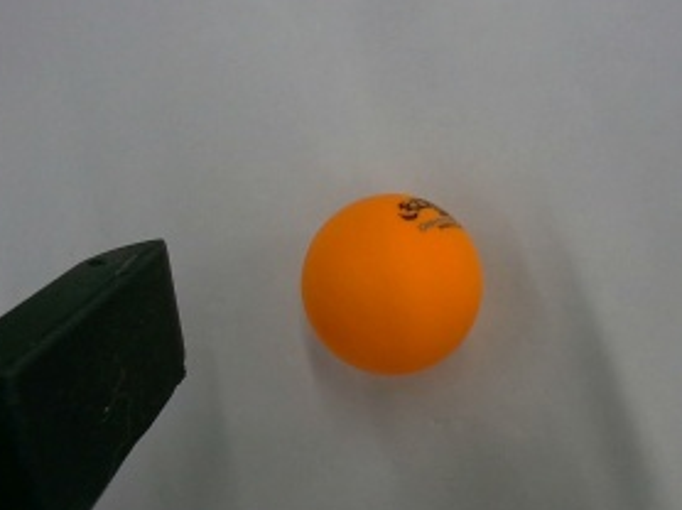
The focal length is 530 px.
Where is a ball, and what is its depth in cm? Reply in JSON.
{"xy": [393, 283], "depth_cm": 10.4}
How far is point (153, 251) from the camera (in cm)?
8.2
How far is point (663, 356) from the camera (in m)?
0.131
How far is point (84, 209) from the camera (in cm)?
15.0
